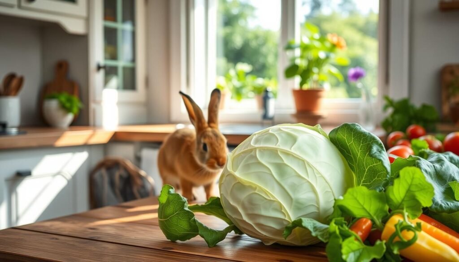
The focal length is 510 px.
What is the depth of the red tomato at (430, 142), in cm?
136.1
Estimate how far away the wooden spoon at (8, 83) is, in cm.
247.1
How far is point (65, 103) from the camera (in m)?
2.762
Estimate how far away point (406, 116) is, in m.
2.127
